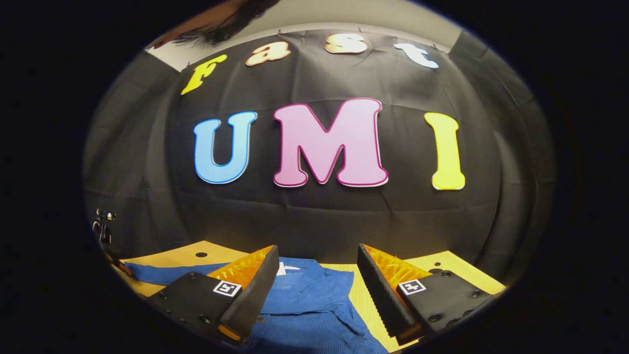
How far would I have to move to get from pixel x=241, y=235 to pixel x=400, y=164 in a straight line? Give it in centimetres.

~61.0 cm

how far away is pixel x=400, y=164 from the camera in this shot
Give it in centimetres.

~41.2 cm

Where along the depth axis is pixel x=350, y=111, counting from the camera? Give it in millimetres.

~429 mm

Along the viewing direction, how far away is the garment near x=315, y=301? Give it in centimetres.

~24.6 cm

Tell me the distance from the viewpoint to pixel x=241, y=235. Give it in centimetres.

~52.4 cm

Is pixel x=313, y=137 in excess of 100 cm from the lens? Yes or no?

No

